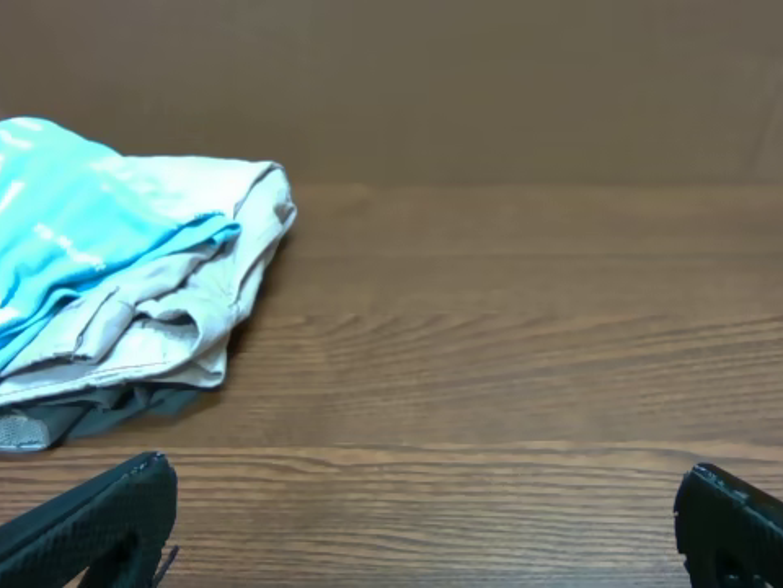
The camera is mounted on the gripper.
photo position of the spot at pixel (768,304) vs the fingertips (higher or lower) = higher
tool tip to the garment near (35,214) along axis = 245 millimetres
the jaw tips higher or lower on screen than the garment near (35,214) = lower
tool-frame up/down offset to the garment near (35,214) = 26 millimetres down
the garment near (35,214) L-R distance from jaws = 248 millimetres to the left
